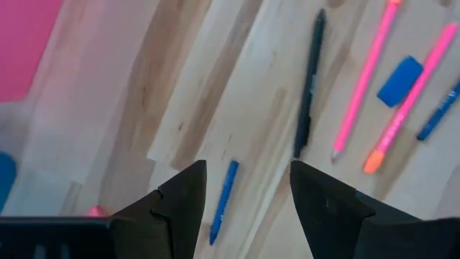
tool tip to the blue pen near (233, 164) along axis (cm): 11.0
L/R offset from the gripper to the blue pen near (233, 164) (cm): left 0.8
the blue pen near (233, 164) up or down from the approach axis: down
